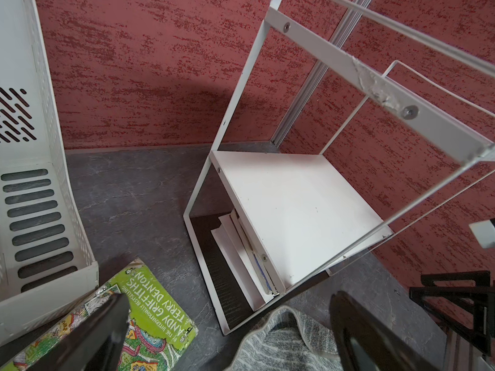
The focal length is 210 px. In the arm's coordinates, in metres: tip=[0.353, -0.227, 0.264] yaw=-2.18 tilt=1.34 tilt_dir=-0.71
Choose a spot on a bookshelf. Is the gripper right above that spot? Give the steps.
Bookshelf: at (298, 212)
Going straight down, the gripper lands: below the image
Error right in the image ≈ 0.140 m
Error up in the image ≈ 0.162 m
Image right, in the arm's axes = (cos(yaw), sin(yaw)) = (cos(-2.18), sin(-2.18)) = (-0.572, -0.820)
Image up, in the arm's axes = (-sin(yaw), cos(yaw)) = (0.820, -0.572)
Move = error right × image right + error up × image up = 0.140 × (-0.572, -0.820) + 0.162 × (0.820, -0.572) = (0.053, -0.207) m
New position = tip + move = (0.353, -0.227) + (0.053, -0.207) = (0.406, -0.434) m
Length of the move = √(0.053² + (-0.207)²) = 0.214 m
Lined up (within 0.02 m)? 0.214 ≥ 0.02, so no
